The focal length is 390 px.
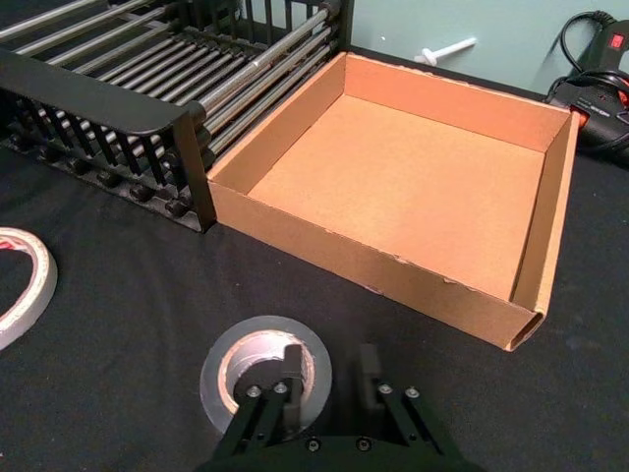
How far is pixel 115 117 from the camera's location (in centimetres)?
19.1

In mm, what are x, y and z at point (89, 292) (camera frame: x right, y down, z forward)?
(-134, 30, 228)

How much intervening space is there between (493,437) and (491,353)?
42mm

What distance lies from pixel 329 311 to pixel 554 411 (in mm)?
122

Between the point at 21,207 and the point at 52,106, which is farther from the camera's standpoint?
the point at 21,207

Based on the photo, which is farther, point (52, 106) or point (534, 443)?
point (52, 106)

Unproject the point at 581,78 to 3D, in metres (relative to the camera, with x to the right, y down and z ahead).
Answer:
(0.212, -0.131, 0.307)

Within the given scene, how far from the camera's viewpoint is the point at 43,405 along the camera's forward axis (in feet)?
0.61

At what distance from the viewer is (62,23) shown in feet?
1.21

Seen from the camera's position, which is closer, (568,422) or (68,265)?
(568,422)

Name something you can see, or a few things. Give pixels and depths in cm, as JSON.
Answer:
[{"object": "silver tape", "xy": [218, 378], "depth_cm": 18.4}]

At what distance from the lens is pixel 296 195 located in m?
0.28

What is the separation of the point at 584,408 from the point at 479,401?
0.05m

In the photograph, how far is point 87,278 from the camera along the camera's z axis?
0.23 metres

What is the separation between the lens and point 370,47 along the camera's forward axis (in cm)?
45.5

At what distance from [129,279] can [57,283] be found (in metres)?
0.04

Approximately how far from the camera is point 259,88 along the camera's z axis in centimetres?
26.7

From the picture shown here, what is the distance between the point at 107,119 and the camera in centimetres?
19.0
